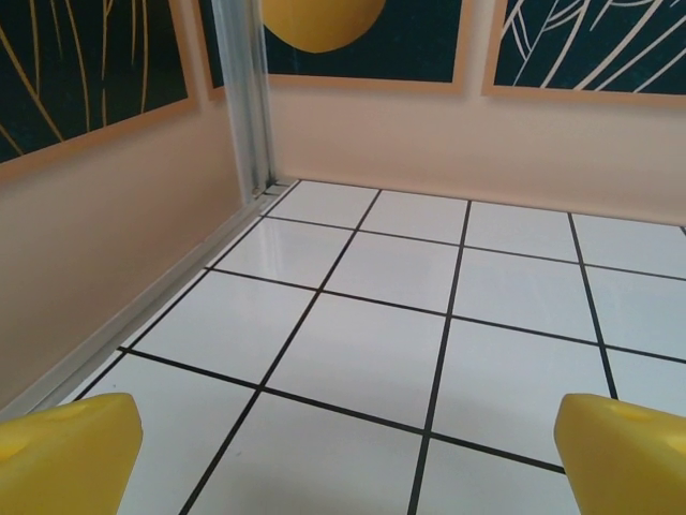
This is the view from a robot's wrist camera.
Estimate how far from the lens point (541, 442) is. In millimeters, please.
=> 220
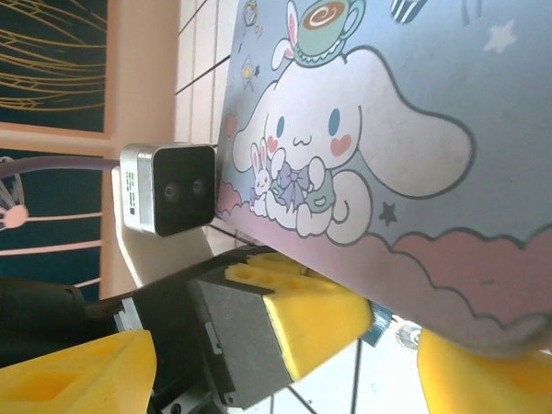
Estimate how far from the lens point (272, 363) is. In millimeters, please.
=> 139
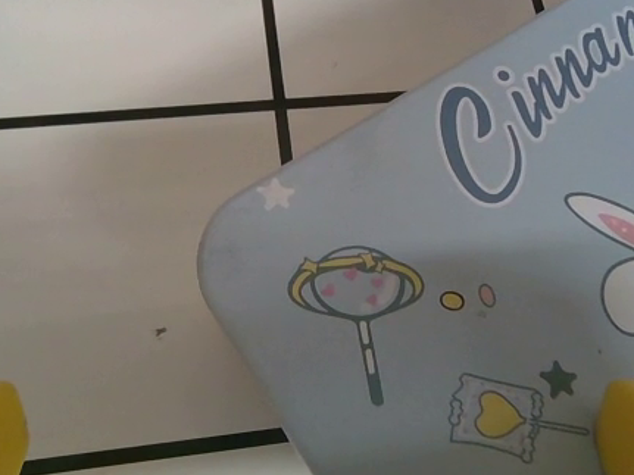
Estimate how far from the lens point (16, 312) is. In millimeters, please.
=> 162
